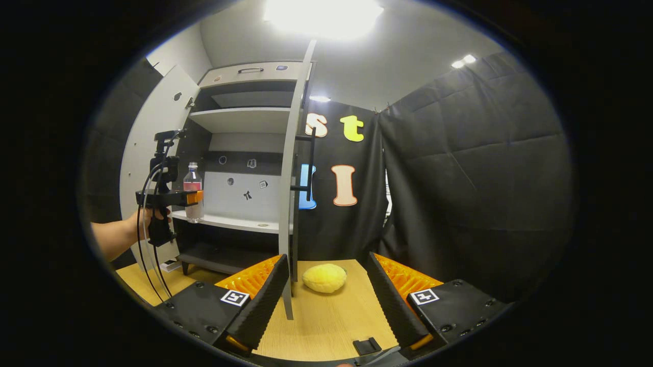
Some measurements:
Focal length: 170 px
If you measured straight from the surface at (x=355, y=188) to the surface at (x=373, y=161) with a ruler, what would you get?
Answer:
Roughly 0.269 meters.
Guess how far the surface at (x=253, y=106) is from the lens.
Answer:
Roughly 0.657 meters.
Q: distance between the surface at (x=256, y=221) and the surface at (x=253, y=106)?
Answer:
Roughly 0.619 meters.
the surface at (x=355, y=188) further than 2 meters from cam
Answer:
No.
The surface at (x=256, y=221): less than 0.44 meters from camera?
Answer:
No.
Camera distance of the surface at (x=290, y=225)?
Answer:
Roughly 0.464 meters.
